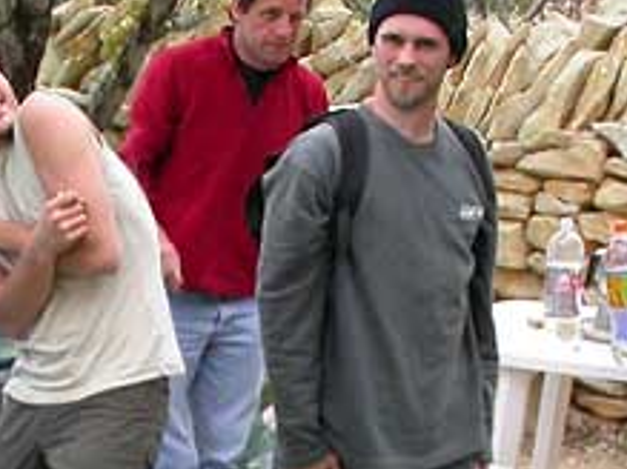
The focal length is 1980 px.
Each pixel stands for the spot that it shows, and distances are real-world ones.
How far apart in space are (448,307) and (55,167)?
835 millimetres

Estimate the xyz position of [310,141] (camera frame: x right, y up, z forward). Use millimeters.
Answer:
(-6, 184, 3942)

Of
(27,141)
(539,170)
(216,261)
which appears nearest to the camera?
(27,141)

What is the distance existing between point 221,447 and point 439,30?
5.88 ft

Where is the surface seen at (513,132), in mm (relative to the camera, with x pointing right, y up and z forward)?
(874, 442, 8671)

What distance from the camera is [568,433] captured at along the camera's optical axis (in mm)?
8208

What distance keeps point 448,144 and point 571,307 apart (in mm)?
1986

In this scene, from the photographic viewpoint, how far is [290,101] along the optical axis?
17.3 ft

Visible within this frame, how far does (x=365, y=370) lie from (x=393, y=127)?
494mm

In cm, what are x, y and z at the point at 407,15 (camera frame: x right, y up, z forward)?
(19, 43, 392)

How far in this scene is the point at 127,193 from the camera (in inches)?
159

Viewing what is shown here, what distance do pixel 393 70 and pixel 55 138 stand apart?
68 centimetres

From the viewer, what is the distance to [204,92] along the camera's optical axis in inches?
205

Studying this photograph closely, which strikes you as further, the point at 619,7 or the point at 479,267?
the point at 619,7

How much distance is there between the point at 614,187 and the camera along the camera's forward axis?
27.0ft

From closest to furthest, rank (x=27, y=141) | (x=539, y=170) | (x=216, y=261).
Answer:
(x=27, y=141)
(x=216, y=261)
(x=539, y=170)

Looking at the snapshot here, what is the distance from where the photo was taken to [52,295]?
13.0 ft

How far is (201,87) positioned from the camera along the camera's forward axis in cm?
520

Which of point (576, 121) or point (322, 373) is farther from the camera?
point (576, 121)

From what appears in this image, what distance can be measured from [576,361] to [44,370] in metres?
2.08

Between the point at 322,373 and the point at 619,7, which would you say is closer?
the point at 322,373

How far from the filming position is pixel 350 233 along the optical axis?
395cm

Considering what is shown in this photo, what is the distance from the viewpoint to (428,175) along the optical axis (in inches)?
158
